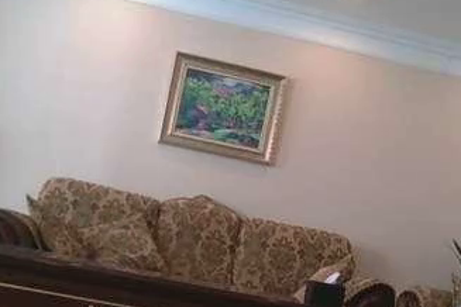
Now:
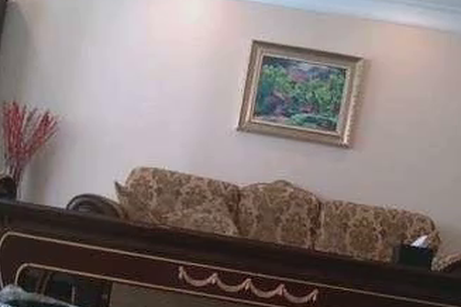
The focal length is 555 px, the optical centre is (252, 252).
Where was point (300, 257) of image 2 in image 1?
[214, 297]
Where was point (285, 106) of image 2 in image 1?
[208, 120]
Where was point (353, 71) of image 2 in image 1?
[276, 89]
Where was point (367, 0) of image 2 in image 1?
[292, 20]
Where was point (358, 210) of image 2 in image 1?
[278, 229]
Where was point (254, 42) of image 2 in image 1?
[178, 54]
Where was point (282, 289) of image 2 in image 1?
out of view
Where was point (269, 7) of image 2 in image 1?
[195, 19]
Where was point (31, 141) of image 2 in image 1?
out of view
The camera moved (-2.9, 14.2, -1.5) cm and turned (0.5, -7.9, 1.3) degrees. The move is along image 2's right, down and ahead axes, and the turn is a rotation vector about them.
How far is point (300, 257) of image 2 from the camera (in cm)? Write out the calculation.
Same point in image 1: (214, 297)
Lens distortion: small
With the camera's turn undone = (214, 297) rotated by (-0.5, 7.9, -1.3) degrees = (292, 302)
Shift in y = 302 - 257 = 45 px
Pixels from centre = 302 - 252 = 50 px
Depth = (focal length · move down - pixels from centre · move ahead) / shift = (555 · 14.2 - 50 · (-1.5)) / 45 = (7881 - (-75)) / 45 = 7956 / 45 = 176.8 cm
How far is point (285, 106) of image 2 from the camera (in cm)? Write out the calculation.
Same point in image 1: (208, 120)
Lens distortion: small
With the camera's turn undone = (208, 120) rotated by (-0.5, 7.9, -1.3) degrees = (282, 126)
Shift in y = 126 - 106 = 20 px
Pixels from centre = 126 - 252 = -126 px
Depth = (focal length · move down - pixels from centre · move ahead) / shift = (555 · 14.2 - (-126) · (-1.5)) / 20 = (7881 - 189) / 20 = 7692 / 20 = 384.6 cm
